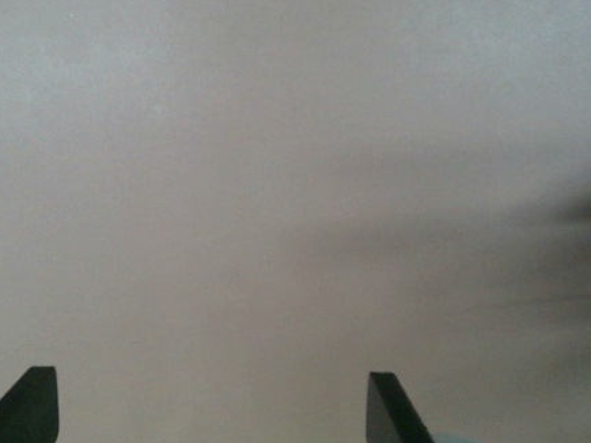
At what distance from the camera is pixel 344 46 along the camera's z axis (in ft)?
1.895

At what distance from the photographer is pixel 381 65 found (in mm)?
586

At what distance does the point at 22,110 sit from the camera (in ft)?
1.818

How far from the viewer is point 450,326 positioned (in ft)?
2.159

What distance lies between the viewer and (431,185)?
2.033 feet

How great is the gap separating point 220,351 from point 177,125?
273 millimetres

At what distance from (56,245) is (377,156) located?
383 millimetres

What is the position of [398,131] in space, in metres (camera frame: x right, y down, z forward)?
(0.115, -0.102, 0.603)

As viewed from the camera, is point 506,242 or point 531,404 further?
point 531,404

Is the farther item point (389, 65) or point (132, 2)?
point (389, 65)

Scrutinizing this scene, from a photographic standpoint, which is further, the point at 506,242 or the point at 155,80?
the point at 506,242

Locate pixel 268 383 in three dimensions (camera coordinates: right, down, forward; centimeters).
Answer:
(-3.4, 19.8, 65.0)

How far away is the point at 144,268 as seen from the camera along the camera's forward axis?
0.605 m

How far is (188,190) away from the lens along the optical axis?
1.942 ft

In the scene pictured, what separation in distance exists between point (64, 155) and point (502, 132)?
1.626ft

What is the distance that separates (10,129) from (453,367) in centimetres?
59.3

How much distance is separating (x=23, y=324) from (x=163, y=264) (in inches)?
7.30

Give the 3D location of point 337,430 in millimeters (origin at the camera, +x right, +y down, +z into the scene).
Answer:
(51, 260, 672)

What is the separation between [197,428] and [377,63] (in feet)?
1.594

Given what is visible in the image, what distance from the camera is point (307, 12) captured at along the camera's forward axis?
56.6 cm

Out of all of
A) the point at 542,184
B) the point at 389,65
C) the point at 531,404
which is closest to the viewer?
the point at 389,65

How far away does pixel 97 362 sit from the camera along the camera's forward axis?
623mm

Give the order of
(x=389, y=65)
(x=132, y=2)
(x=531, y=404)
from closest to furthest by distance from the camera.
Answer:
(x=132, y=2) < (x=389, y=65) < (x=531, y=404)
